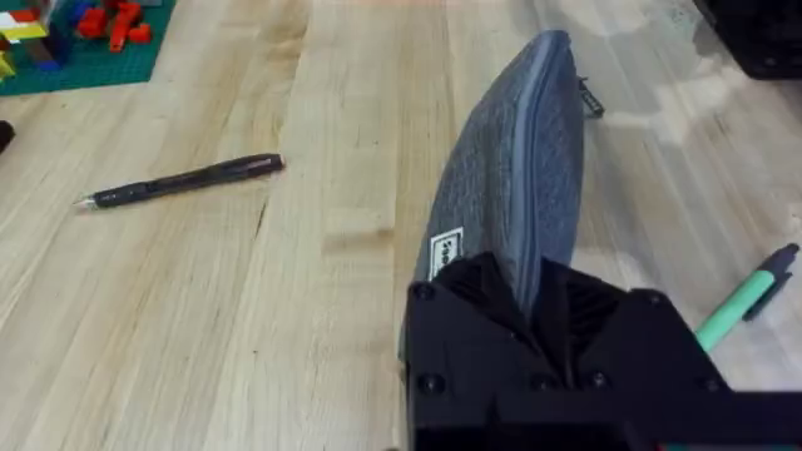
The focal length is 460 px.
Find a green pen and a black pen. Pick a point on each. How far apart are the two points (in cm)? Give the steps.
Green pen: pixel (742, 307), depth ~ 25.0 cm
Black pen: pixel (238, 169), depth ~ 32.4 cm
Offset in the image plane ~ 31.3 cm
Depth offset = 32.4 - 25.0 = 7.4 cm
Distance = sqrt(offset in the image plane**2 + depth offset**2) = sqrt(31.3**2 + 7.4**2) = 32.2 cm
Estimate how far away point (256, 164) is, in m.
0.325
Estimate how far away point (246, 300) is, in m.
0.271
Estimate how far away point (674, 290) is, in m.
0.266
